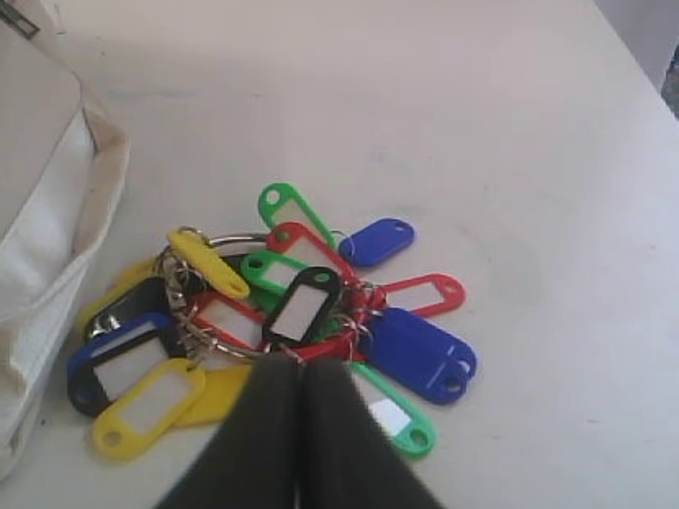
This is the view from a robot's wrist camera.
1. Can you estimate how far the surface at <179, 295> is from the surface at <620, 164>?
Around 286mm
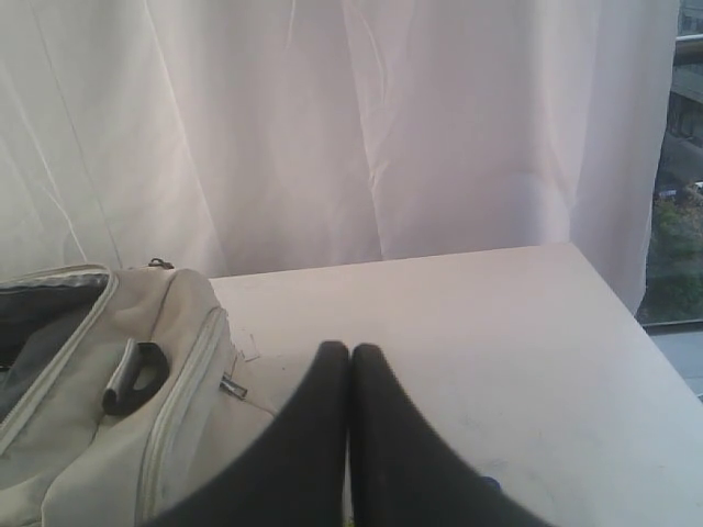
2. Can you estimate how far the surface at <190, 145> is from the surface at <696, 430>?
Around 651mm
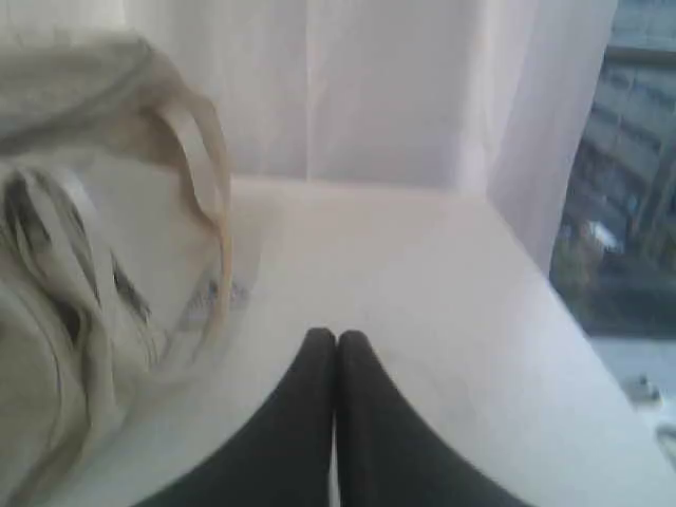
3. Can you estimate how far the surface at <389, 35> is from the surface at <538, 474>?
Around 571mm
